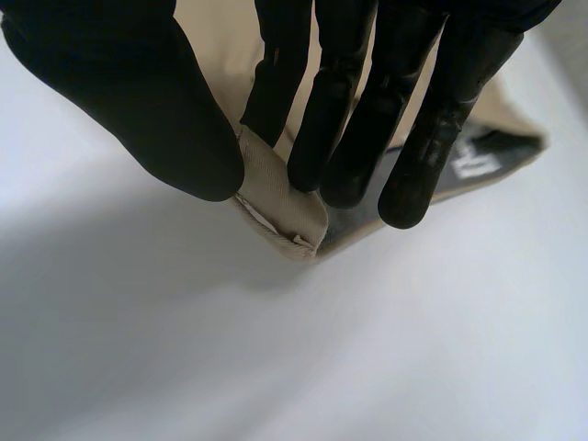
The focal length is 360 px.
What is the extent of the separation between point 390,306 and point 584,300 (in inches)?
10.26

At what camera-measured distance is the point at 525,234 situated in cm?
34.1

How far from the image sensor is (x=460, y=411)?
0.766 feet

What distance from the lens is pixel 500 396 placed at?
25.6cm

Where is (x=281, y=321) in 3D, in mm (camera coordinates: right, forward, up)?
(-5, 198, -57)

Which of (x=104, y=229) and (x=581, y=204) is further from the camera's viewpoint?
(x=581, y=204)

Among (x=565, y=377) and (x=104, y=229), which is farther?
(x=565, y=377)

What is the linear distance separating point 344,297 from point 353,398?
5.6 centimetres

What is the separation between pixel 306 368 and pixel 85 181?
0.489ft

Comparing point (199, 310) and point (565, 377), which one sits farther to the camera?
point (565, 377)

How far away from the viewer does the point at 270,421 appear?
0.585 feet

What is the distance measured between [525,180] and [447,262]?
176 mm

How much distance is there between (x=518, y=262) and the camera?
12.65 inches

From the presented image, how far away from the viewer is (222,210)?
7.97 inches

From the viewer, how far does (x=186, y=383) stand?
0.560ft

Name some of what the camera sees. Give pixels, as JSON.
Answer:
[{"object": "thick folded band", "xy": [280, 197]}, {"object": "white label", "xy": [473, 163]}]

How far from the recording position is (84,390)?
0.154 m

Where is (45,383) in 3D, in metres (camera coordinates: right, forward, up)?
(-0.102, 0.149, -0.069)
